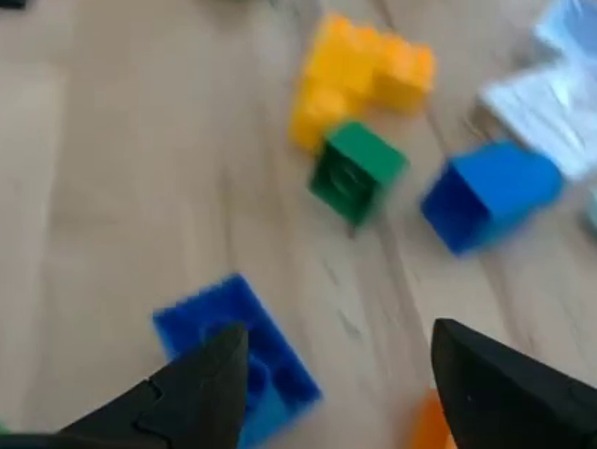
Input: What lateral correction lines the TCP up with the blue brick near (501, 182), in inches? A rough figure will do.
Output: right 3
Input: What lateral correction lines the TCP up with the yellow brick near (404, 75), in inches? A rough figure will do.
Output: right 2
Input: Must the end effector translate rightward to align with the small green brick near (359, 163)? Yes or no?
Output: yes
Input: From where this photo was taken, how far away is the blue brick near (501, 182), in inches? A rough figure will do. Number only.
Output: 7
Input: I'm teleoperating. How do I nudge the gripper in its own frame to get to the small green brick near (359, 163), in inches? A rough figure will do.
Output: right 1, up 1 and forward 3
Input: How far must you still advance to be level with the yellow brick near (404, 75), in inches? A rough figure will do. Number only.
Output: 6
